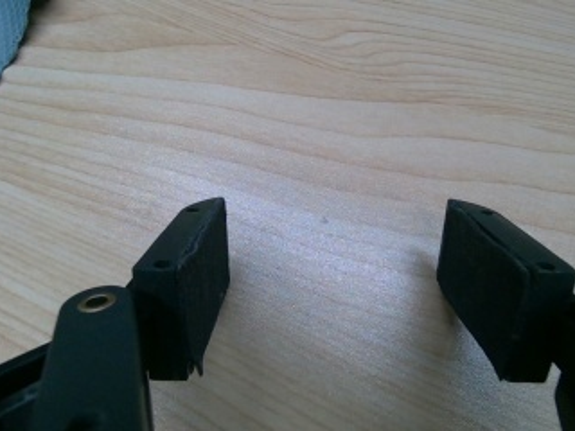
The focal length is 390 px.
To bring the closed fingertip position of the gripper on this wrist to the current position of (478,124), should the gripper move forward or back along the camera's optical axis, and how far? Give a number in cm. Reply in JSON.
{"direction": "forward", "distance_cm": 1.8}

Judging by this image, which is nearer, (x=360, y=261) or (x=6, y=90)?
(x=360, y=261)

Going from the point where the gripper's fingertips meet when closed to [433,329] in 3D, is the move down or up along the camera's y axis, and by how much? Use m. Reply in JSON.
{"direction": "down", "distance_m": 0.021}

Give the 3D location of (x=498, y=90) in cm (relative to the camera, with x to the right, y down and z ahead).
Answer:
(7.7, -4.5, 13.8)

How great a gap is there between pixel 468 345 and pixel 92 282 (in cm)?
10.0

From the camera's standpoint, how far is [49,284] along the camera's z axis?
0.357 ft

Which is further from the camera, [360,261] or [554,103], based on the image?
[554,103]

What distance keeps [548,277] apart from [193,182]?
0.097 metres

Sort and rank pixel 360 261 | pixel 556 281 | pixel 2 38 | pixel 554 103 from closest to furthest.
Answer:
pixel 556 281
pixel 360 261
pixel 554 103
pixel 2 38

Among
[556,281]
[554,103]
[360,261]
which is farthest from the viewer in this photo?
[554,103]

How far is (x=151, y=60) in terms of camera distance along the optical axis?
0.151 metres

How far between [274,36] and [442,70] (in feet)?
0.219

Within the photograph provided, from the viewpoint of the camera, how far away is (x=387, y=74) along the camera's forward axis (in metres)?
0.144

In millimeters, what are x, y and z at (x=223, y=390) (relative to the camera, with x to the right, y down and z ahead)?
(-15, 42, 94)

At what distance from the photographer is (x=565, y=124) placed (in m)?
0.129

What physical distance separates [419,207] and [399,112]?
0.038m

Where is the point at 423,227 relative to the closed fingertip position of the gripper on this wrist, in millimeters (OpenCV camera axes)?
(26, -5, 0)

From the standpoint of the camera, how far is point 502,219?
0.082 m

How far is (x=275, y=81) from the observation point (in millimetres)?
143

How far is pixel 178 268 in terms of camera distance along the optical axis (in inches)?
2.47

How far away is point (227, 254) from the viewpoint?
9.9 centimetres

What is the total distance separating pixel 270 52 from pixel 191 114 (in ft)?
0.134

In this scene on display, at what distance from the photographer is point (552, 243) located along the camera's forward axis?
0.355ft

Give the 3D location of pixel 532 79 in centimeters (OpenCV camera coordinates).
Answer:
(9.1, -5.0, 14.0)

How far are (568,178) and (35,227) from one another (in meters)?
0.164

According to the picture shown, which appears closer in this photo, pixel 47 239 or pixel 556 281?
pixel 556 281

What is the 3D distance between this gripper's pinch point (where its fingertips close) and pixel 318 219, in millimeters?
9
